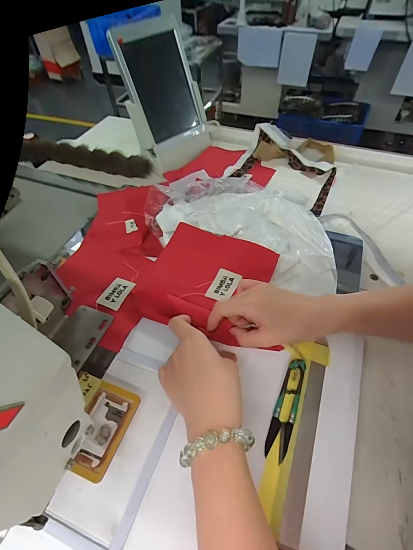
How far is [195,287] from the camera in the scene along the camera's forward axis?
1.335ft

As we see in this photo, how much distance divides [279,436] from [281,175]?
503mm

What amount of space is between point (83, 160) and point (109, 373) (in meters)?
0.494

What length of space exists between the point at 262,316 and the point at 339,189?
407 mm

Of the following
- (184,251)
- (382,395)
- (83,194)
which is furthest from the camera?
(83,194)

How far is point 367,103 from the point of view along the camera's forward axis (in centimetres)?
221.7

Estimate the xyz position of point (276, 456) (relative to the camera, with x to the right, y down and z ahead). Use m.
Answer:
(0.069, 0.180, 0.283)

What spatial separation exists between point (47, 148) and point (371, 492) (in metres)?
0.786

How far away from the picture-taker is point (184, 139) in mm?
613

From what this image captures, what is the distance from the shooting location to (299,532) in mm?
251

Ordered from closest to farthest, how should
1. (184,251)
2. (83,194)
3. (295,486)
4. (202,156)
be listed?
1. (295,486)
2. (184,251)
3. (83,194)
4. (202,156)

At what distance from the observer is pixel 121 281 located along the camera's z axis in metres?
0.416

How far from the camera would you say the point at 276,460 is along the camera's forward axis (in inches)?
11.10

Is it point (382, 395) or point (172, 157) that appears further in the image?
point (172, 157)

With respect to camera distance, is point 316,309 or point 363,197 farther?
point 363,197

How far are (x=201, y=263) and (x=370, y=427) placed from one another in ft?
0.940

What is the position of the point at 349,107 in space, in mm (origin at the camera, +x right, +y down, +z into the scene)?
(1115, -1309, 2238)

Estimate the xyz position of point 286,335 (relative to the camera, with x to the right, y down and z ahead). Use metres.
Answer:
(0.088, 0.066, 0.314)

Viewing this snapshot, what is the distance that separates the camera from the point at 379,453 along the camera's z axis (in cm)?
30.0

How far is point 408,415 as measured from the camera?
321mm

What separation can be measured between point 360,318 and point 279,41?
195.5 centimetres

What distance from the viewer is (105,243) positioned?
0.462 m

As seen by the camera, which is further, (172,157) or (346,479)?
(172,157)
